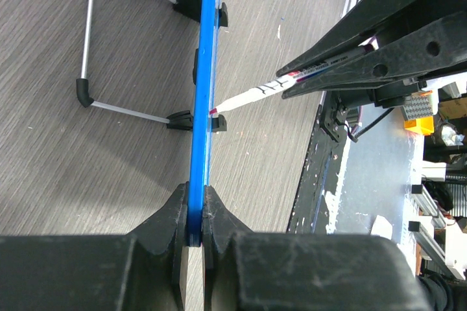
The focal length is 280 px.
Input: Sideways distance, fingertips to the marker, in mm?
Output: right: 80 millimeters
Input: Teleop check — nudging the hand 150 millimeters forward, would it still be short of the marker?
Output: no
